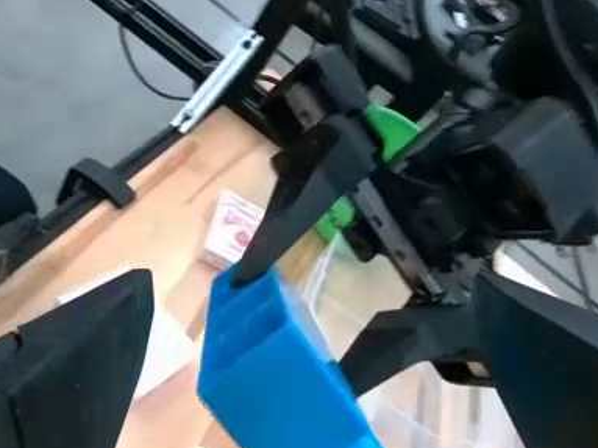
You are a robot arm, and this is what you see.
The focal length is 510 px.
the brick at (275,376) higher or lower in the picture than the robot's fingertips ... lower
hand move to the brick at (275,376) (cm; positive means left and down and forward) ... (+0.8, +3.3, +1.3)
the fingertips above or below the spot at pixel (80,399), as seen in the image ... above
